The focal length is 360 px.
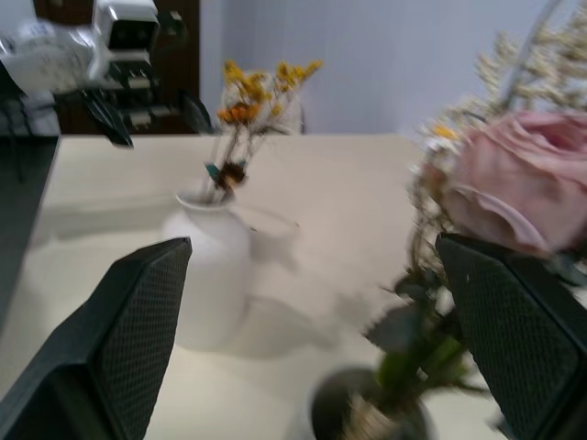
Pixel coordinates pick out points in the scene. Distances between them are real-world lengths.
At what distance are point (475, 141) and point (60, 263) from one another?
422mm

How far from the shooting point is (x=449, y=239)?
0.096 m

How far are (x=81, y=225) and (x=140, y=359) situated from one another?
0.450 m

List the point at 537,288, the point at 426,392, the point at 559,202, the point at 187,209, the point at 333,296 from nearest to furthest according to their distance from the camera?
the point at 537,288 < the point at 559,202 < the point at 426,392 < the point at 187,209 < the point at 333,296

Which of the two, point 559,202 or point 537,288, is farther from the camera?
point 559,202

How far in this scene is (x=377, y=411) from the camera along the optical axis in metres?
0.167

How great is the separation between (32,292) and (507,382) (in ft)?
1.336

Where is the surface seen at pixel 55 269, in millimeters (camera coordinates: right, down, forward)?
(-248, 54, 384)

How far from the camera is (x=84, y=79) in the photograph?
13.94 inches

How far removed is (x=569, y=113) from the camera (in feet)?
0.366

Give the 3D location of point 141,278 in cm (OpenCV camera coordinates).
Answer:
(-2.9, 1.2, 7.1)

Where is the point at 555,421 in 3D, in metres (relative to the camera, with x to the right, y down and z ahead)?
(0.045, 0.034, 0.061)

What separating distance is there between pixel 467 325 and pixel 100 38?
0.370 m

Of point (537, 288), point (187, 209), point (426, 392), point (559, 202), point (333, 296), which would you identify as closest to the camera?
point (537, 288)

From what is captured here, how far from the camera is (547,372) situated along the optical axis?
61 millimetres

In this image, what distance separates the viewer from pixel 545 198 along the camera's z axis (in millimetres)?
102

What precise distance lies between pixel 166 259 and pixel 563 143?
0.119 meters

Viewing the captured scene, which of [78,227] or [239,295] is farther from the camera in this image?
[78,227]

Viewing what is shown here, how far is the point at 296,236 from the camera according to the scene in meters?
0.494

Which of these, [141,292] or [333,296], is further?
[333,296]

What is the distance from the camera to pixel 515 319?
0.069 m

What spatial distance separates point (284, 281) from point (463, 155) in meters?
0.316

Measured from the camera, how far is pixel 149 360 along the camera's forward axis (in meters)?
0.073
